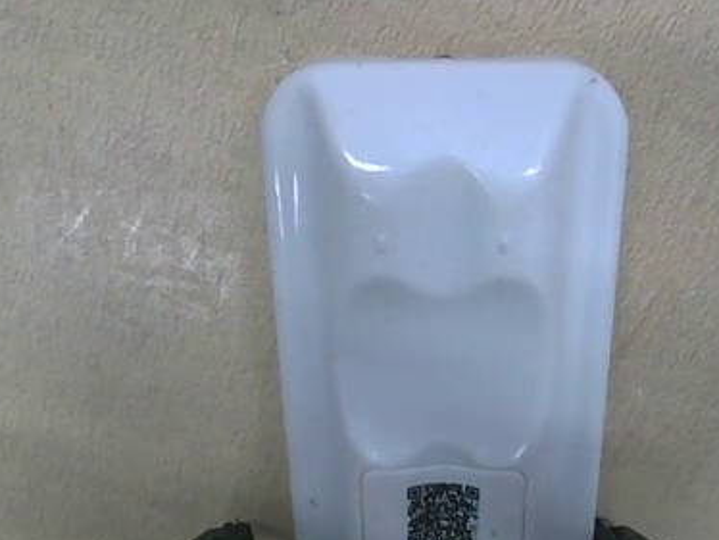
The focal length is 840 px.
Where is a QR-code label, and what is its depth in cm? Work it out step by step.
Position in the image: (441, 500)
Endpoints: (408, 516), (477, 516)
Size in the image = 477 - 408 = 69 px
Actual size ~ 1.0 cm
Depth = focal length * actual size / size in the image = 840 * 1.0 / 69 = 12.2 cm
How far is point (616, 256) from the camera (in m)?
0.119
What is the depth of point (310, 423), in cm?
12.4
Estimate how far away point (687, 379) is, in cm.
13.9
